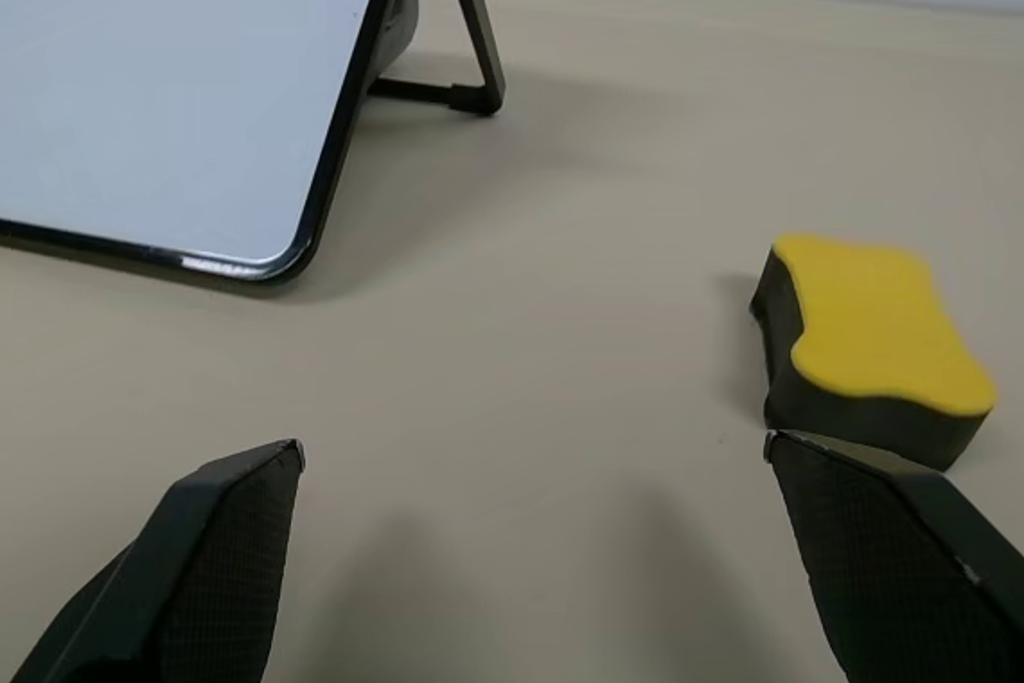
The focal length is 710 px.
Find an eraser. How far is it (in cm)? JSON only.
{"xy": [873, 345], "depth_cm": 14.6}
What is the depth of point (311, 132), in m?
0.177
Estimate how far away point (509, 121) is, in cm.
25.2
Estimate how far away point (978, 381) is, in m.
0.139
